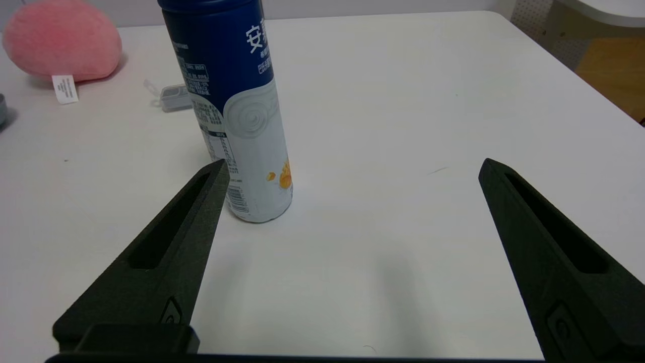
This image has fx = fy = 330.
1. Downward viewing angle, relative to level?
43 degrees
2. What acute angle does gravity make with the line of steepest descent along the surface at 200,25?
2 degrees
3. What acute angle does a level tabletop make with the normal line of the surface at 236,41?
1 degree
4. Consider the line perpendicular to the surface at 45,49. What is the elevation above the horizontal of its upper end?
28 degrees
